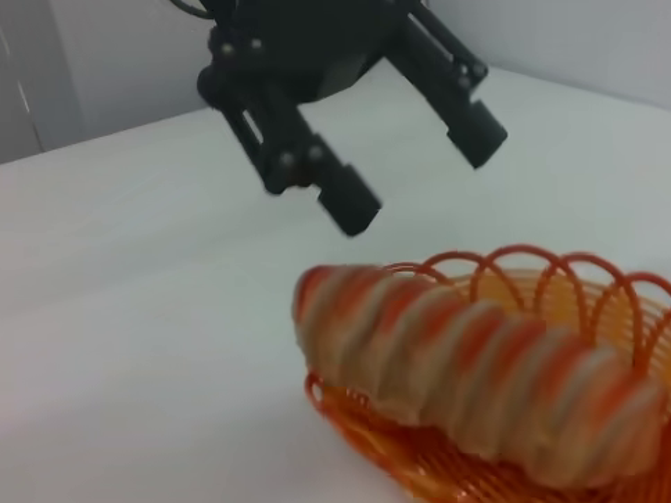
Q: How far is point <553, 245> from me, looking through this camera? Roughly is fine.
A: 0.49 m
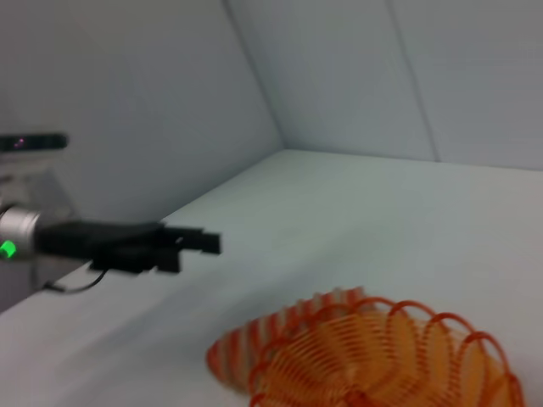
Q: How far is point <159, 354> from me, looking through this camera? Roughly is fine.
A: 0.52 m
